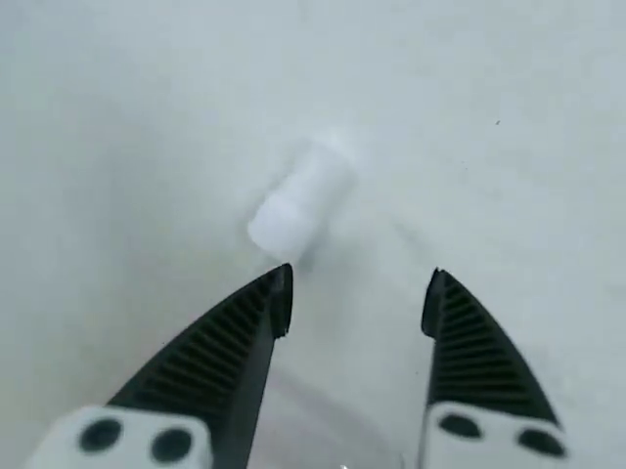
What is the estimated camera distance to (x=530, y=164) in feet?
0.512

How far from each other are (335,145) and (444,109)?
4.1cm

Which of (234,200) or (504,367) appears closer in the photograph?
(504,367)

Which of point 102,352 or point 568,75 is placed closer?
point 568,75

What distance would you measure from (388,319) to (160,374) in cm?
10.6

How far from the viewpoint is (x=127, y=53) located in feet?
0.575

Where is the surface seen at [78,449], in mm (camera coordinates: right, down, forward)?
(-37, 33, 67)

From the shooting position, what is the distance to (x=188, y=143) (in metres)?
0.178

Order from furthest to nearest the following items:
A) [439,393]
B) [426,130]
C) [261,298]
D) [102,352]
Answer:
[102,352] → [426,130] → [261,298] → [439,393]

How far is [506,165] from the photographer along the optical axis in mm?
158

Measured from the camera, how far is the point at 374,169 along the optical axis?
166mm

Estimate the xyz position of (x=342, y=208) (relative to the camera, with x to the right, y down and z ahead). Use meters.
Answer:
(0.008, -0.010, 0.172)

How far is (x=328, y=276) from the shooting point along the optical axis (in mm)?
178

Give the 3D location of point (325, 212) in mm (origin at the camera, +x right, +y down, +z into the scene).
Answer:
(1, -9, 173)

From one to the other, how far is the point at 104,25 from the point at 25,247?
0.347 feet

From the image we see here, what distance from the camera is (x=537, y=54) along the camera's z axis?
0.149m

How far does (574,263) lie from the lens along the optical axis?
6.32 inches

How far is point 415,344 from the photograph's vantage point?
0.583 feet

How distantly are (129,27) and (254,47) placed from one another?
5.2cm

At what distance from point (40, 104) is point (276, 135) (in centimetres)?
10.4

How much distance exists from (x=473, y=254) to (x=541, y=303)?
31mm

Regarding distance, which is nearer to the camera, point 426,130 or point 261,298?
point 261,298

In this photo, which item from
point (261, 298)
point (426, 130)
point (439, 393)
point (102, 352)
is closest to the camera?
point (439, 393)
